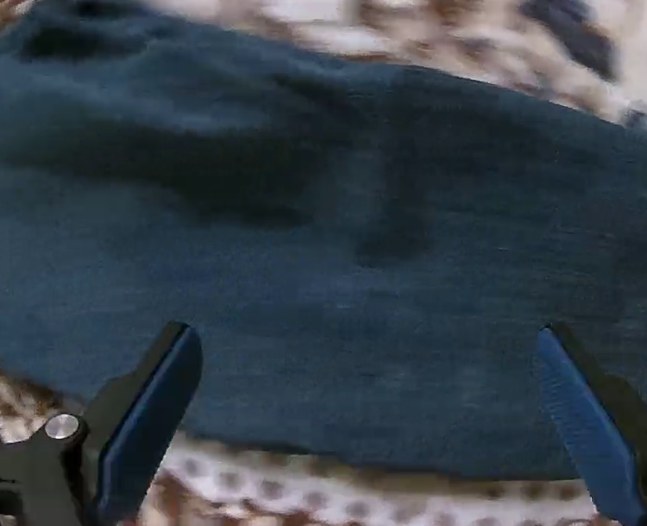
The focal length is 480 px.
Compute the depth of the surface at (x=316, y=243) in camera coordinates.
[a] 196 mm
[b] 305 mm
[a] 196 mm
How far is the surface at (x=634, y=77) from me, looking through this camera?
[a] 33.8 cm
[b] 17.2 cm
[b] 17.2 cm
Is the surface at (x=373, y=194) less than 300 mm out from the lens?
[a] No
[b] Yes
[b] Yes
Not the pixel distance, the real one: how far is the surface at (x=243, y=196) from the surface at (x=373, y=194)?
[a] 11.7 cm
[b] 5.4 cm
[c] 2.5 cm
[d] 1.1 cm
[b] 5.4 cm
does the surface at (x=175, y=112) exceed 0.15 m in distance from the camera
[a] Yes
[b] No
[a] Yes
